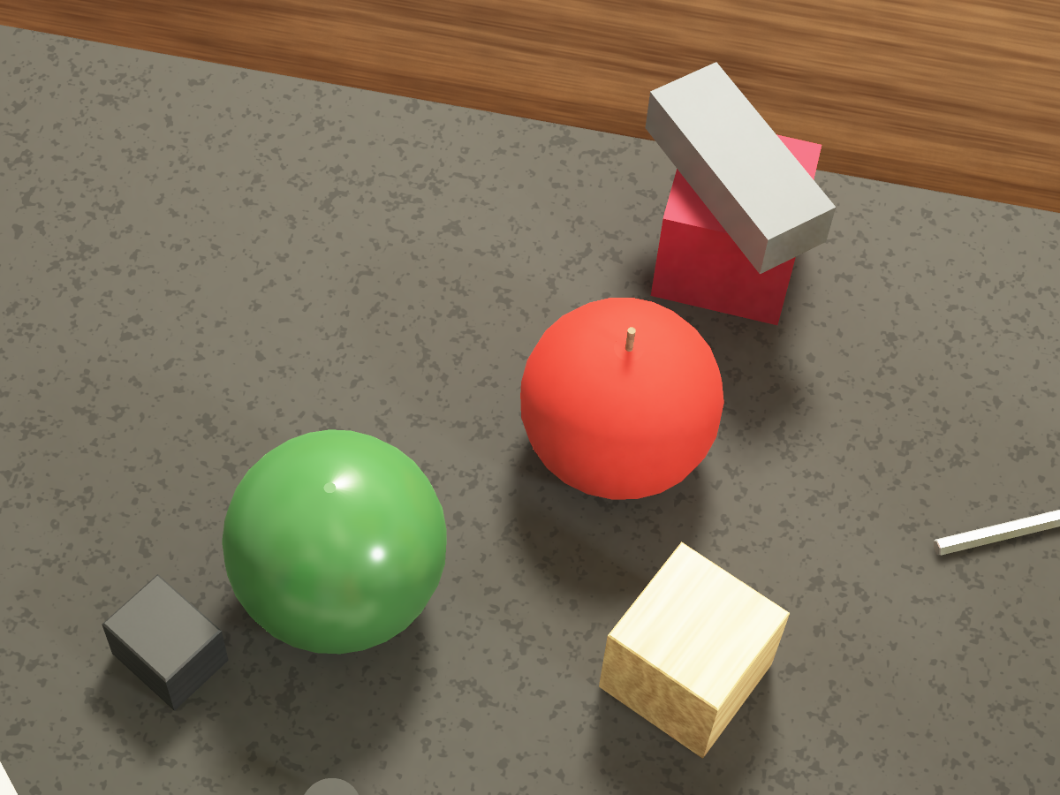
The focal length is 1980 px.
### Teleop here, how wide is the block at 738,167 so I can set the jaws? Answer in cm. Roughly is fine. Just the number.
3

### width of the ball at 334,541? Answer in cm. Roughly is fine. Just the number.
7

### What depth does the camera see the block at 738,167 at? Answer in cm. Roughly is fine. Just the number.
65

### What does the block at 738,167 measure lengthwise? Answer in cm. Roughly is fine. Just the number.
7

